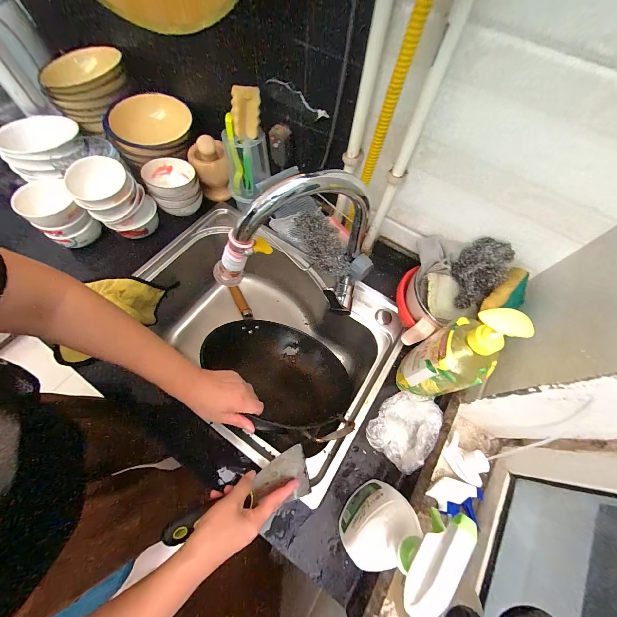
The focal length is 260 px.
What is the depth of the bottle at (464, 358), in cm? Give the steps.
Edge pixels: (400, 390), (529, 318)
Physical span ≈ 22.7 cm
Apparent span = sqrt((529 - 400)^2 + (390 - 318)^2) = 148 px
Distance = focal length * physical span / apparent span = 260 * 22.7 / 148 = 39.9 cm
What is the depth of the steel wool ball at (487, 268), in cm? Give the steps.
Edge pixels: (506, 241), (456, 307)
Physical span ≈ 14.9 cm
Apparent span = sqrt((506 - 456)^2 + (307 - 241)^2) = 83 px
Distance = focal length * physical span / apparent span = 260 * 14.9 / 83 = 46.7 cm
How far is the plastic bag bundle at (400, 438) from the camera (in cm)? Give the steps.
Edge pixels: (432, 399), (388, 459)
Physical span ≈ 13.0 cm
Apparent span = sqrt((432 - 388)^2 + (459 - 399)^2) = 74 px
Distance = focal length * physical span / apparent span = 260 * 13.0 / 74 = 45.7 cm
